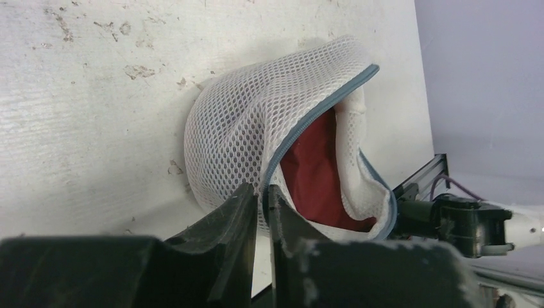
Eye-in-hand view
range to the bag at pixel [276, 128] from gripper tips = 34 millimetres
